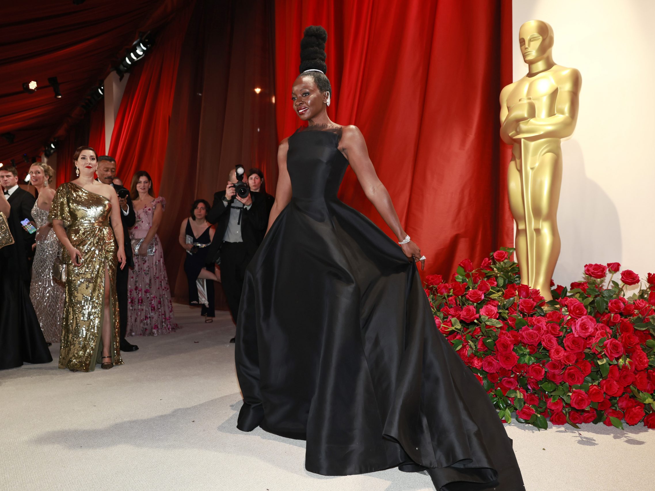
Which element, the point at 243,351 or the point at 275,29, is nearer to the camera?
the point at 243,351

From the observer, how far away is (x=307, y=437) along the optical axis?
75.8 inches

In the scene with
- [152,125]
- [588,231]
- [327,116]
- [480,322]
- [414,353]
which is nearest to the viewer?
[414,353]

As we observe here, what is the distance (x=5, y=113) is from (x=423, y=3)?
585cm

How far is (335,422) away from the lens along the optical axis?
1.90 metres

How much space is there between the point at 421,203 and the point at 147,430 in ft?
7.75

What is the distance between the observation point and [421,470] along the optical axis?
6.34 ft

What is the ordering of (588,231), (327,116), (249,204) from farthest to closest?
(249,204) > (588,231) > (327,116)

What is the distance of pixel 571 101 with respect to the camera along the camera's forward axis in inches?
111

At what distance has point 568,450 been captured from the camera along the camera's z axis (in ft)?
7.04

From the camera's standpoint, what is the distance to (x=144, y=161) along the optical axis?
8.40 meters

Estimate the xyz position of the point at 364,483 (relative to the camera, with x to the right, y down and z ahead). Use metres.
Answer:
(0.12, 0.81, 1.86)

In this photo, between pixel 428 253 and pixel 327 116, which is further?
pixel 428 253

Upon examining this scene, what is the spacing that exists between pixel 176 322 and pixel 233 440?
3.54m

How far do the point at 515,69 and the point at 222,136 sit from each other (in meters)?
3.70

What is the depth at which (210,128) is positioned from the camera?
22.1 ft

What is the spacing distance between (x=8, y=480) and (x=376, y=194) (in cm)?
169

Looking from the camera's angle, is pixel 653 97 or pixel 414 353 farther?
pixel 653 97

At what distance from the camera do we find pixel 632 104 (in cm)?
318

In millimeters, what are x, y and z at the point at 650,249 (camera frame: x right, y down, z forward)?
(1824, 24, 3131)

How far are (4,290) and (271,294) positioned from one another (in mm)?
2364

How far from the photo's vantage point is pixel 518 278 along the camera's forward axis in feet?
10.5

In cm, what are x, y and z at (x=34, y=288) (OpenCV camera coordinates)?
(-260, 38, 482)
